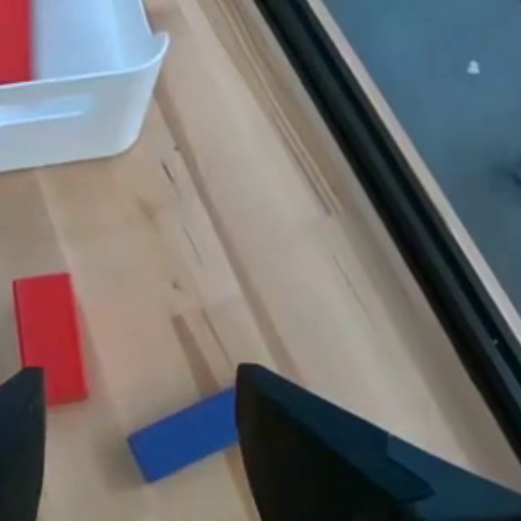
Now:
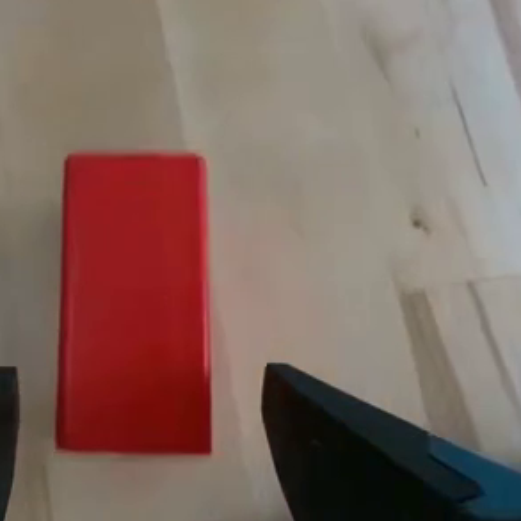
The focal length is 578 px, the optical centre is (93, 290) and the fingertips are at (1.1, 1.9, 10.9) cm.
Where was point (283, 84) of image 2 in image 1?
[107, 233]
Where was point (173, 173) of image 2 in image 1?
[59, 282]
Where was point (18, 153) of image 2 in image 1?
out of view
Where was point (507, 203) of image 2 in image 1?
[212, 271]
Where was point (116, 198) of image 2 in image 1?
[37, 296]
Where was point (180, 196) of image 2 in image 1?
[63, 292]
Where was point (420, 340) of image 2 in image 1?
[182, 336]
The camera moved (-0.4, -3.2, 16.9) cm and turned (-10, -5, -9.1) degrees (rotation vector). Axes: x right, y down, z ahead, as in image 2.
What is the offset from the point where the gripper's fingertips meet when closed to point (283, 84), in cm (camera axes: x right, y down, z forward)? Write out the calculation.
Match in image 1: (107, 233)
Lens distortion: small
Without the rotation = (107, 233) rotated by (10, 5, 9.1) degrees = (176, 135)
Shift in x = 176 − 283 = -107 px
Pixels from centre = 176 − 93 = 83 px
Depth = (focal length × move right − pixels from centre × move ahead) / shift = (578 × (-0.4) − 83 × 16.9) / (-107) = (-231.2 − 1402.7) / (-107) = -1633.9 / (-107) = 15.3 cm
Right of the camera = (x − centre x) × depth / focal length = (283 − 93) × 15.3 / 578 = 5.0 cm
Down from the camera = (y − centre y) × depth / focal length = (84 − 290) × 15.3 / 578 = -5.5 cm
Offset = (right, down, depth) − fingertips = (5.0, -5.5, 15.3) − (1.1, 1.9, 10.9) = (3.9, -7.4, 4.4) cm
Between the fingers? no
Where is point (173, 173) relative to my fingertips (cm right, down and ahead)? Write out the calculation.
Match in image 1: (59, 282)
Lens distortion: small
Without the rotation = (59, 282) rotated by (10, 5, 9.1) degrees = (119, 179)
Shift in x = 119 − 173 = -54 px
Pixels from centre = 119 − 93 = 26 px
Depth = (focal length × move right − pixels from centre × move ahead) / shift = (578 × (-0.4) − 26 × 16.9) / (-54) = (-231.2 − 439.4) / (-54) = -670.6 / (-54) = 12.4 cm
Right of the camera = (x − centre x) × depth / focal length = (173 − 93) × 12.4 / 578 = 1.7 cm
Down from the camera = (y − centre y) × depth / focal length = (173 − 290) × 12.4 / 578 = -2.5 cm
Offset = (right, down, depth) − fingertips = (1.7, -2.5, 12.4) − (1.1, 1.9, 10.9) = (0.6, -4.4, 1.5) cm
Between the fingers? no
